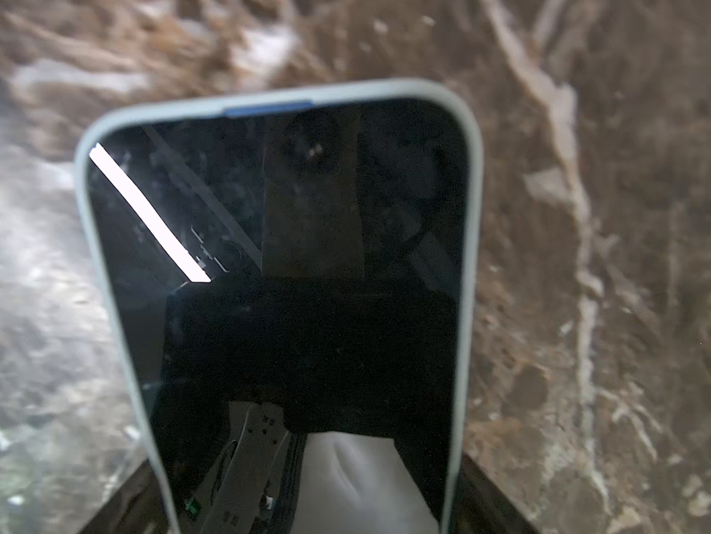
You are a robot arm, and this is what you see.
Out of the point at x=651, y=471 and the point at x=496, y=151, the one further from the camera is the point at x=651, y=471.
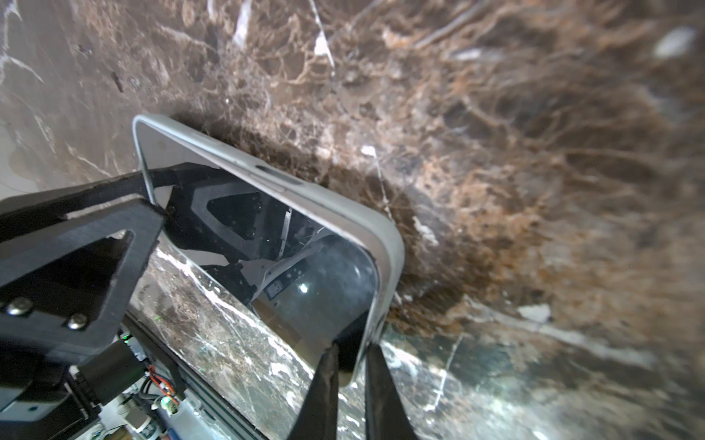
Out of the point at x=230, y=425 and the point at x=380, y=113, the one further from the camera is the point at x=230, y=425.
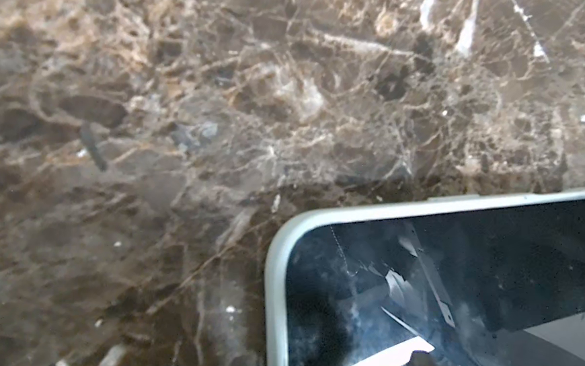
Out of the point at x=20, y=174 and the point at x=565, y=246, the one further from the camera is the point at x=565, y=246.
